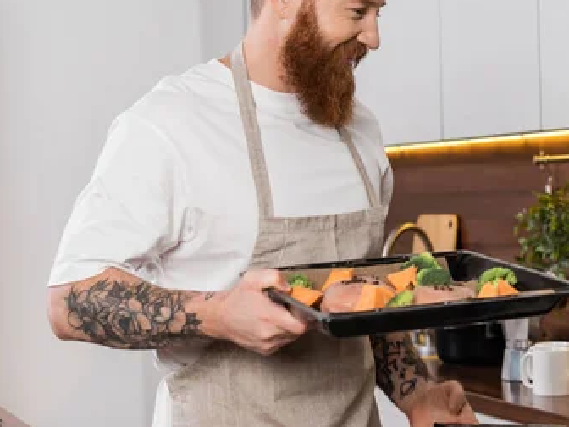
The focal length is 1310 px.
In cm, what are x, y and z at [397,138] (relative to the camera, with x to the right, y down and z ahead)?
(32, -22, 375)

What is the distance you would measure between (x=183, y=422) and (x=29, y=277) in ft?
10.6

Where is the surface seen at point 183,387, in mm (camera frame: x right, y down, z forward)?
(-143, 247, 1875)

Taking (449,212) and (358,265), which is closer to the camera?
(358,265)

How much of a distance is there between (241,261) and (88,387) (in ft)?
11.0

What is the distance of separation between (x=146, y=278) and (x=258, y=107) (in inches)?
11.9

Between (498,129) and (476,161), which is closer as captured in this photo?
(498,129)

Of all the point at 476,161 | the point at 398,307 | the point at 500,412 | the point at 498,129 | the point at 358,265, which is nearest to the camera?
the point at 398,307

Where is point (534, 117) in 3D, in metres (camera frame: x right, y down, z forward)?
(0.60, -0.23, 3.08)

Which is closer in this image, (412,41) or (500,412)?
(500,412)

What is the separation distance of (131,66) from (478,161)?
1.82m

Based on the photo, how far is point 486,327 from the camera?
3145mm

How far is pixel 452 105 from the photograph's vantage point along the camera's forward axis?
345 centimetres

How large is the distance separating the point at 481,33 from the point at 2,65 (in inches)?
90.6

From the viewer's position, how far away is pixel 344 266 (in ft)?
5.95

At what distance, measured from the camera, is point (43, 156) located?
16.5 ft

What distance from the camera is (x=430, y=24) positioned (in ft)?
11.6

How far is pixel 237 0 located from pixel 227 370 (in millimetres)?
3094

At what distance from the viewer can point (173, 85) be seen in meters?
1.94

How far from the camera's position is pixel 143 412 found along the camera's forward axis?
5.16 meters

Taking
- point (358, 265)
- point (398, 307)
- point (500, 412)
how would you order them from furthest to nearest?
point (500, 412) → point (358, 265) → point (398, 307)

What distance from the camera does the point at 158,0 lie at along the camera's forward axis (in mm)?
5187

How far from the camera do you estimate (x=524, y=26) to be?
122 inches
